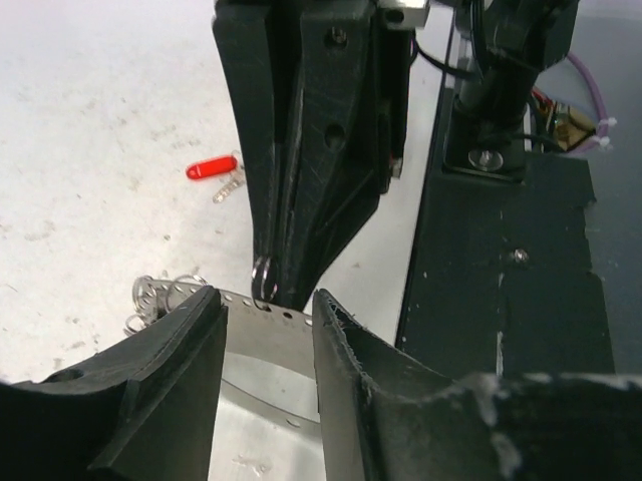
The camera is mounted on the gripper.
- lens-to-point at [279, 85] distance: 6.3 inches
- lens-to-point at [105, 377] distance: 2.7 inches
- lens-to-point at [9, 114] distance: 17.9 inches
